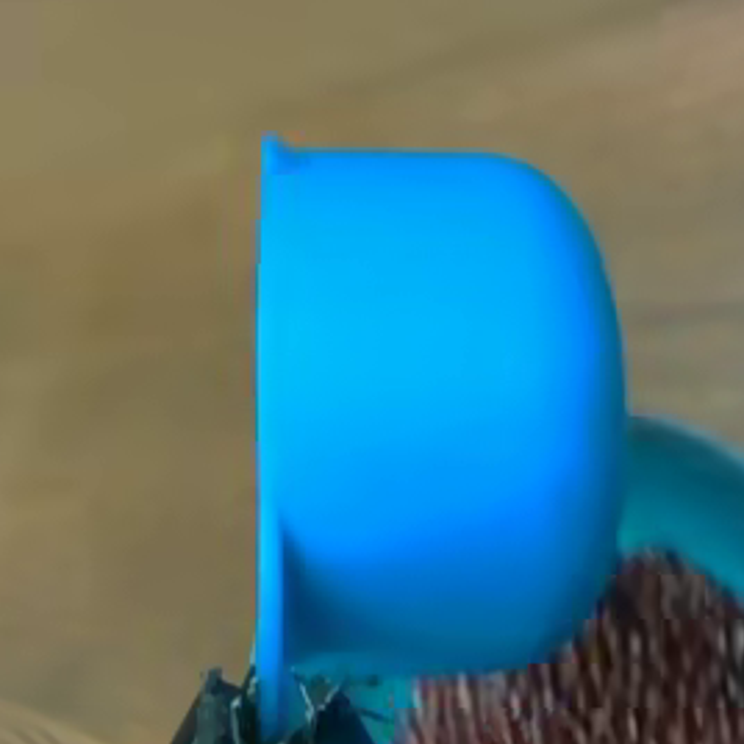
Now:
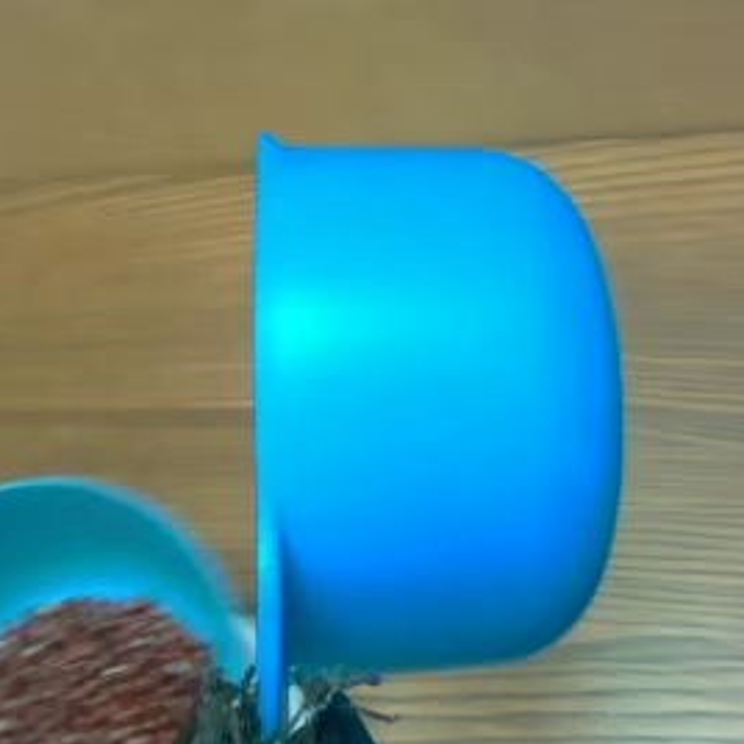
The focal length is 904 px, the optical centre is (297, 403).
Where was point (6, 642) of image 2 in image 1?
hidden
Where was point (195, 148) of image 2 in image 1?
out of view
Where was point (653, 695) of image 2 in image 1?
out of view
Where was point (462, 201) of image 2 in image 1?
moved
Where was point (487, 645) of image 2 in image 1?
on the gripper
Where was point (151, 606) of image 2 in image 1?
[679, 553]
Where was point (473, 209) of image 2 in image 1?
moved
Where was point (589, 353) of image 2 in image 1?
moved
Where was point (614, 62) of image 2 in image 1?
out of view
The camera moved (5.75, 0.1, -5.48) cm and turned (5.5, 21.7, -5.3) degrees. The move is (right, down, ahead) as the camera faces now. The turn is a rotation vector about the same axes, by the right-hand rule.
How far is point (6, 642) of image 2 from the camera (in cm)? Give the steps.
Same point in image 1: hidden, so can't triangulate
Depth ≈ 34.4 cm
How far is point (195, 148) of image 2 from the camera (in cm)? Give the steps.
Same point in image 1: out of view, so can't triangulate
Depth ≈ 51.4 cm
